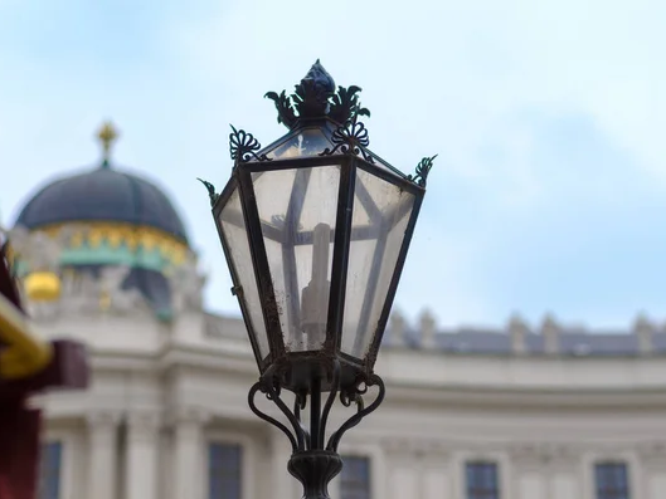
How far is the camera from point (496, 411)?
5798cm

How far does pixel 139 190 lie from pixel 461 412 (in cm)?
1166

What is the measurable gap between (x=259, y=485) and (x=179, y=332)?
13.8 feet

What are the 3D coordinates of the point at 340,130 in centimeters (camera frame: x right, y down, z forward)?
(3, -48, 905)

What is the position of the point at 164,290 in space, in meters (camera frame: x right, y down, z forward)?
(-4.67, 1.15, 62.59)

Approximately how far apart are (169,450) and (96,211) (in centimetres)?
994

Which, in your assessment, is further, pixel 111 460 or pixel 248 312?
pixel 111 460

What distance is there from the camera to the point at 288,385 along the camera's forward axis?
8843mm

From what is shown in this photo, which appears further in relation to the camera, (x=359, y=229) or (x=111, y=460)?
(x=111, y=460)

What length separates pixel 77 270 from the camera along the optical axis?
5996cm

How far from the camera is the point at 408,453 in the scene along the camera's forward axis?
56.8 meters

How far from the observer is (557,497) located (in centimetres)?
5670

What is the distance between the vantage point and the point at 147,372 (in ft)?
179

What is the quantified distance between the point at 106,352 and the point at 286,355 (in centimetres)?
4597

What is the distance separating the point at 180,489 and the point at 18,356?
48.6 metres

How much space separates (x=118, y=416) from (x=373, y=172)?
1774 inches

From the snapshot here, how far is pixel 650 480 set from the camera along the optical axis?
56.8 m

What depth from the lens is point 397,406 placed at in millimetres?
57332

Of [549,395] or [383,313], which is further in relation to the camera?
[549,395]

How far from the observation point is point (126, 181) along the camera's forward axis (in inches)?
2496

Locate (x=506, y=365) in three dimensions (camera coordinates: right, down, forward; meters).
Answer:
(4.52, 3.01, 58.78)
